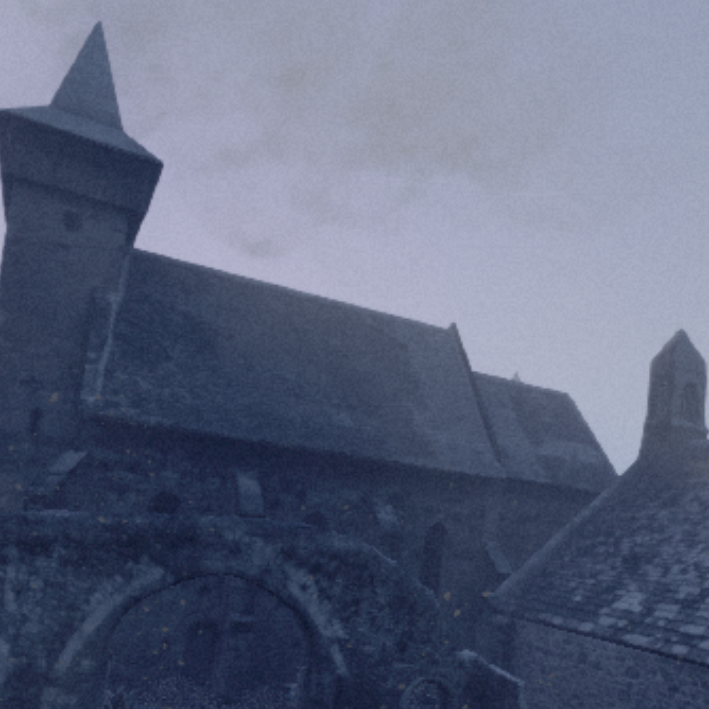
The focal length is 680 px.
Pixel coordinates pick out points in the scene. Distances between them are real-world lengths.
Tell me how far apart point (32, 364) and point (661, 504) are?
1910 centimetres

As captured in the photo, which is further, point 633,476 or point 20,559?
point 633,476

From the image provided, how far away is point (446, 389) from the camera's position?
83.2 ft

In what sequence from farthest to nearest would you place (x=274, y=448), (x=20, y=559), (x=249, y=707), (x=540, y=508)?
(x=540, y=508) → (x=274, y=448) → (x=249, y=707) → (x=20, y=559)

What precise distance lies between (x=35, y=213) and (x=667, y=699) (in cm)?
2139

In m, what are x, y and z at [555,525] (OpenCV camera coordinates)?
(7.51, 6.40, 24.07)

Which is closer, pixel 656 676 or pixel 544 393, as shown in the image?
pixel 656 676

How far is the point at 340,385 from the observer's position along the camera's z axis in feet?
76.0

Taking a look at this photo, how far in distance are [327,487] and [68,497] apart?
280 inches

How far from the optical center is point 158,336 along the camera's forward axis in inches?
847

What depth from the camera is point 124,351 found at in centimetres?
2051

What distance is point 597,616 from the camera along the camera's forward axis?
54.3 feet

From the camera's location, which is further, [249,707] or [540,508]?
[540,508]

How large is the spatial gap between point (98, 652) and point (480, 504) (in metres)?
13.2

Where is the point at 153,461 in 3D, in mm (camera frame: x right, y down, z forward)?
(-5403, 3054, 18888)

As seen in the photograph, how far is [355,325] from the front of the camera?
26.0 meters

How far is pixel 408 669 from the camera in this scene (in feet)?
51.0

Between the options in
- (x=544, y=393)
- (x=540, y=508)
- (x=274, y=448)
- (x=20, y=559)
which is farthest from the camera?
(x=544, y=393)

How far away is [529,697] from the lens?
1782cm

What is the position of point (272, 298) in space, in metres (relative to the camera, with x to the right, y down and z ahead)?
(-2.78, -1.75, 25.24)

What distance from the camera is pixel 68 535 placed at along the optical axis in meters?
14.1

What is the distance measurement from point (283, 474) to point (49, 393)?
700 centimetres

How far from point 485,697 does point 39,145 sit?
19822mm
